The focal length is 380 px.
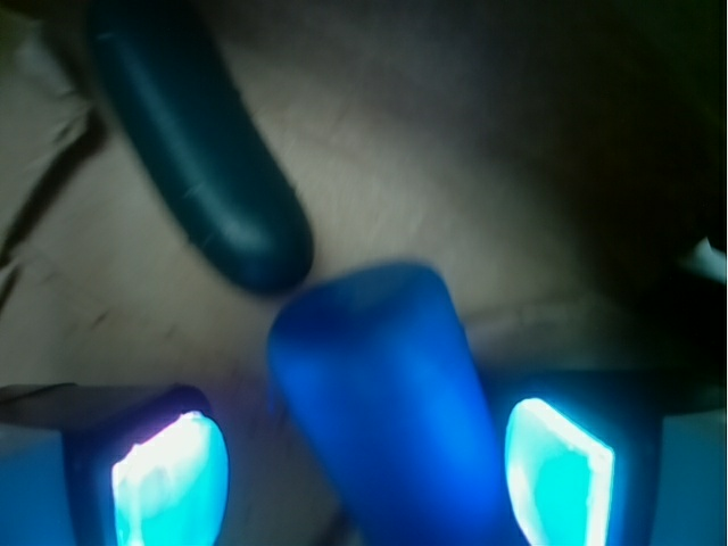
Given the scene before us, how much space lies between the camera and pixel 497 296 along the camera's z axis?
0.319 ft

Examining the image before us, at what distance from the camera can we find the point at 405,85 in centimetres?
8.7

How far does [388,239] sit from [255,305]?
37 millimetres

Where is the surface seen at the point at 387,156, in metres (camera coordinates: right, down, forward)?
(0.010, -0.030, 0.092)

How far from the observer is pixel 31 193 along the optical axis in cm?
8.4

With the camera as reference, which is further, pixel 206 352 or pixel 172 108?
pixel 206 352

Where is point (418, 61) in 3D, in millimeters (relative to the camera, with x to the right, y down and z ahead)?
(17, -50, 84)

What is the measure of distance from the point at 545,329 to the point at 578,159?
0.043 metres

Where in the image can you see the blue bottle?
(381, 410)

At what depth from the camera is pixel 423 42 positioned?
82 millimetres

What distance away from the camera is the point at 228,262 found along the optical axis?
0.075 metres

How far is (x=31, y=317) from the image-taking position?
8.7cm

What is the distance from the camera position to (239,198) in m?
0.073

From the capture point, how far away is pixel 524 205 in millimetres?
94

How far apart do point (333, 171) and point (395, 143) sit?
17 mm

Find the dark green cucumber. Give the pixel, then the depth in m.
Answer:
[199,159], 0.072 m

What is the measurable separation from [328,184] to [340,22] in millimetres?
37
